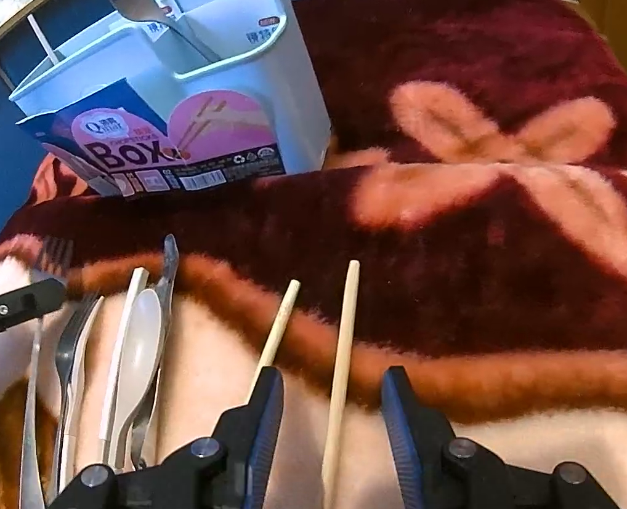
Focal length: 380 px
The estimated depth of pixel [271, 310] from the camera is 15.2 cm.
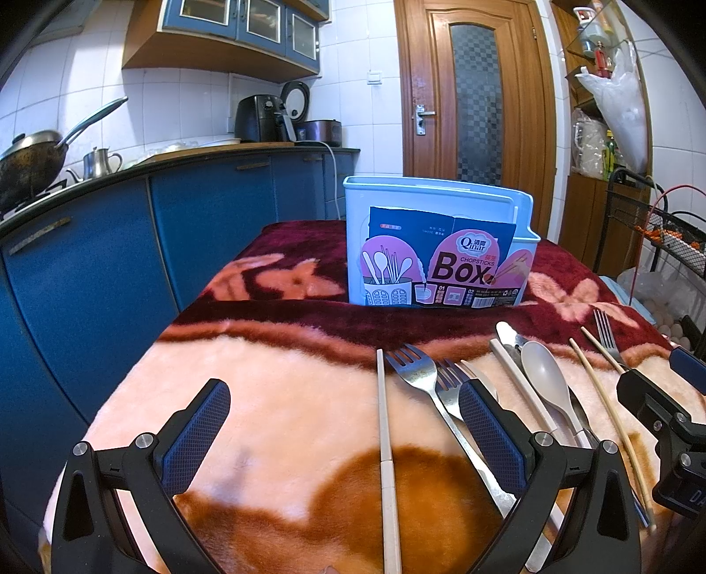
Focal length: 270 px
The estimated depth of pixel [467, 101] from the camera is 103.3 cm.
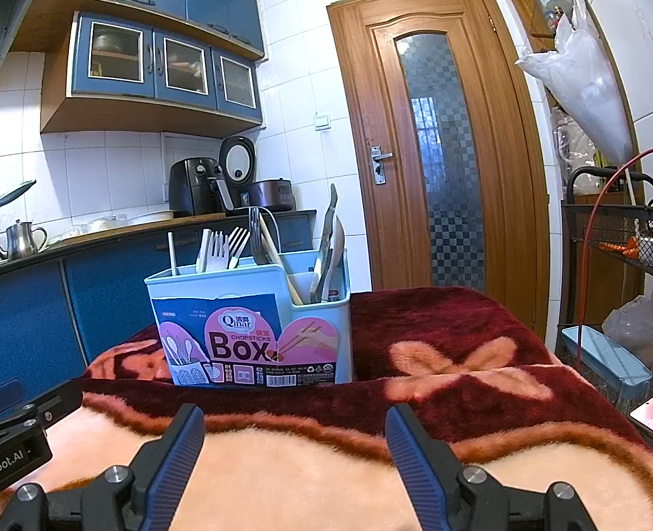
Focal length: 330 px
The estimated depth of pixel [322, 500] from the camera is 14.2 cm.
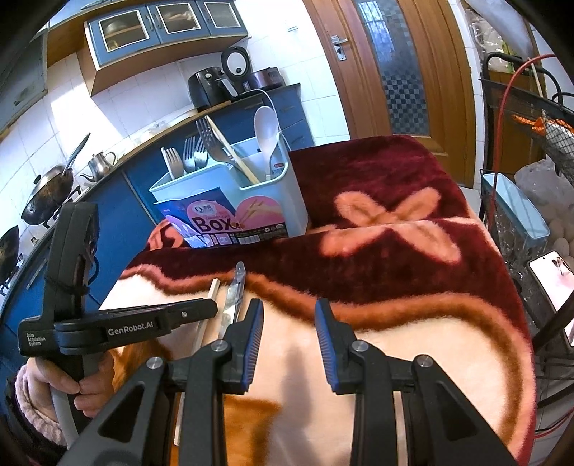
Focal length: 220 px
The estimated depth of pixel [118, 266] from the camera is 62.2 cm.
